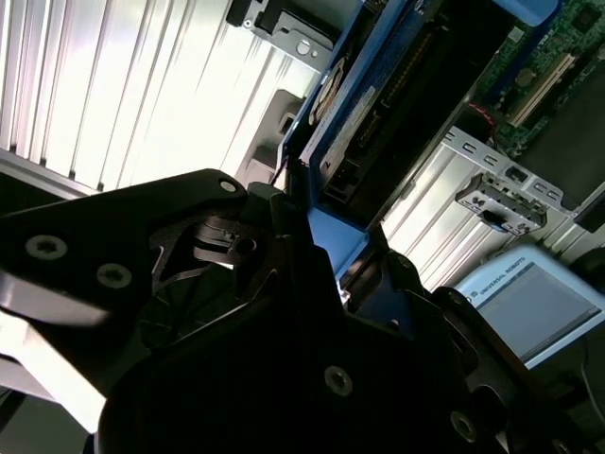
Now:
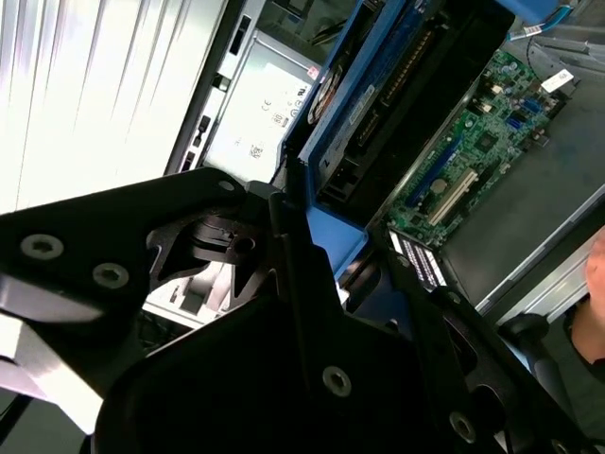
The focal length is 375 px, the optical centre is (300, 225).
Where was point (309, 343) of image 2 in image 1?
on the gripper
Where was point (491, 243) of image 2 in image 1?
[597, 131]
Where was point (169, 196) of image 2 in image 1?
on the gripper
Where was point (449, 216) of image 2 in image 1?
[533, 116]
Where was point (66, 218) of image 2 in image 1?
on the gripper
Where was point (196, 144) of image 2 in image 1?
out of view
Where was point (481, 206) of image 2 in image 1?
[571, 104]
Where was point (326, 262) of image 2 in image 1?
on the gripper
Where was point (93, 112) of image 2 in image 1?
out of view
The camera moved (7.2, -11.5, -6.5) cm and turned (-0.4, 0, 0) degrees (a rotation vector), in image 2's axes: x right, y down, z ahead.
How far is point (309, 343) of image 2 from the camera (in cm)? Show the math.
Match in image 1: it moves with the camera, so can't triangulate
Depth ~ 7.0 cm
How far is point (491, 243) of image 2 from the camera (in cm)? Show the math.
Match in image 1: (597, 131)
Lens distortion: small
Corrected for the turn = (597, 131) rotated by (0.4, 0, 0) degrees = (598, 128)
Shift in y = 128 - 243 = -115 px
Pixels from centre = 128 - 225 = -97 px
Depth = (focal length * move down - pixels from centre * move ahead) / shift = (375 * (-11.5) - (-97) * (-6.5)) / (-115) = (-4312.5 - 630.5) / (-115) = -4943 / (-115) = 43.0 cm
